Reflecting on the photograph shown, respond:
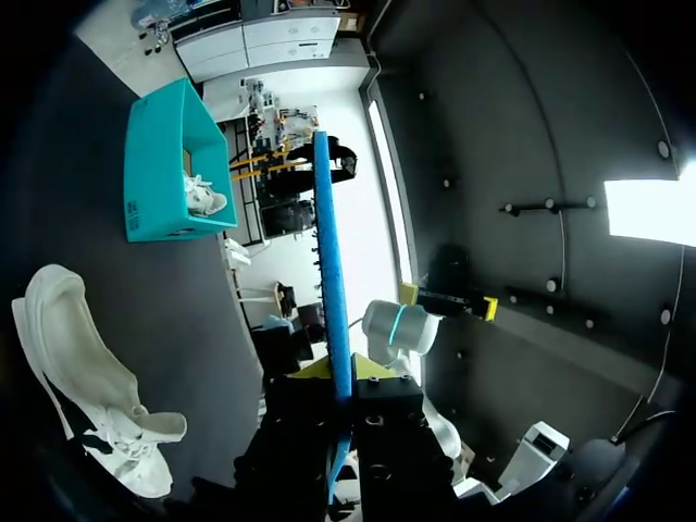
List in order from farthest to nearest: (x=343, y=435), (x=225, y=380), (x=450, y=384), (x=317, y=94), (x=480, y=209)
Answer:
(x=450, y=384) > (x=317, y=94) > (x=480, y=209) > (x=225, y=380) > (x=343, y=435)

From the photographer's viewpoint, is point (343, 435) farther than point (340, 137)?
No

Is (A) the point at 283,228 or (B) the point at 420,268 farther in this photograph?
(B) the point at 420,268

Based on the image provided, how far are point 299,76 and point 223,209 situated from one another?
308.5 cm

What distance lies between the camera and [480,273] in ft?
8.924

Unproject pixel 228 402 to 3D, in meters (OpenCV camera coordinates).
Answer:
(-0.330, 0.386, 0.505)

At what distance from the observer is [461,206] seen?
280.6 cm

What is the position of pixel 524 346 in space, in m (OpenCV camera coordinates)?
(2.153, 0.960, 2.014)

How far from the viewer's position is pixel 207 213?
0.517 m

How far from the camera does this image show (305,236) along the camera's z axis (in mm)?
3115

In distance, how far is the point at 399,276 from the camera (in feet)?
11.350

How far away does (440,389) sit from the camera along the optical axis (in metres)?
3.655

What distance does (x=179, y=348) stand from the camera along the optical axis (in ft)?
1.221

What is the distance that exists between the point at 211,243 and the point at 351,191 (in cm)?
275.7

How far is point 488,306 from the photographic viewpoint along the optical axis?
0.215 metres

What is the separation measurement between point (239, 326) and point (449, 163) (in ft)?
10.429

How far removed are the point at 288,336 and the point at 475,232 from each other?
8.390 feet
